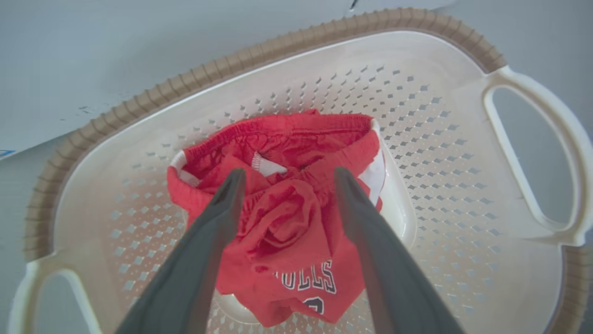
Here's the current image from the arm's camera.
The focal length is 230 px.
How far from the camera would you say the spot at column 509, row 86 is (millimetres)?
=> 145 millimetres
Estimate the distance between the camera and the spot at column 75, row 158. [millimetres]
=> 114 millimetres
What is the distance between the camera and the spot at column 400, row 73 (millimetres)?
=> 179 millimetres
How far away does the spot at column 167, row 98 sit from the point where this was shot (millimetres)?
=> 120 millimetres
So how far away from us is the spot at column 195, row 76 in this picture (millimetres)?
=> 118 millimetres
